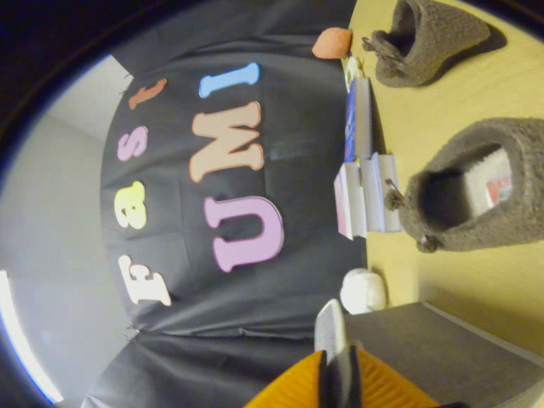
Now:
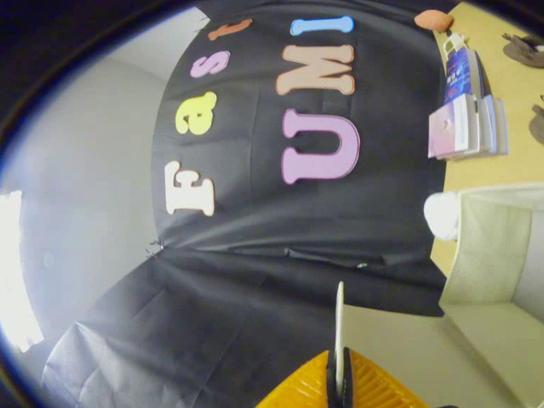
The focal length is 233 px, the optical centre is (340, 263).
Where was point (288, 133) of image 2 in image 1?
[212, 223]
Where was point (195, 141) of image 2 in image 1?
[137, 236]
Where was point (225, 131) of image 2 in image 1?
[159, 225]
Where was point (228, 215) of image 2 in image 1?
[184, 303]
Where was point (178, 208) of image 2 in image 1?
[141, 299]
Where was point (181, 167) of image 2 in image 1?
[132, 261]
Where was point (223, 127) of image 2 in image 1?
[156, 221]
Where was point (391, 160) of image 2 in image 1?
[314, 232]
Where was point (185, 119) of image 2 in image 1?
[123, 211]
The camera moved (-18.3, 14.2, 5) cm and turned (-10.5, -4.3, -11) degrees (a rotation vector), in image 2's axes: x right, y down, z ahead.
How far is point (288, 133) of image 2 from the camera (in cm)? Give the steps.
Same point in image 1: (212, 223)
Lens distortion: too large to triangulate
Depth: about 73.7 cm
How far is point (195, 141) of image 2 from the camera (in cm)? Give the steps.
Same point in image 1: (137, 236)
Lens distortion: too large to triangulate
Depth: about 74.0 cm
